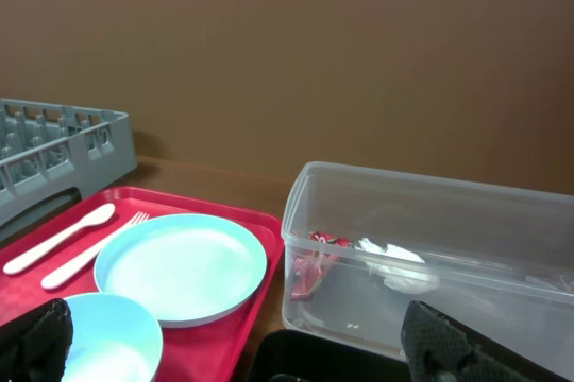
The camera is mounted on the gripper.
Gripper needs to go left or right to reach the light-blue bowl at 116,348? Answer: left
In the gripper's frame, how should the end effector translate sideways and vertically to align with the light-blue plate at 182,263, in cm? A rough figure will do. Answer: 6 to the left, 17 down
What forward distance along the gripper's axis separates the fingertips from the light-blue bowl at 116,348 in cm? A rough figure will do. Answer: 13
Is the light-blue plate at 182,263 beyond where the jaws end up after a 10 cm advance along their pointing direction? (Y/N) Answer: Y.
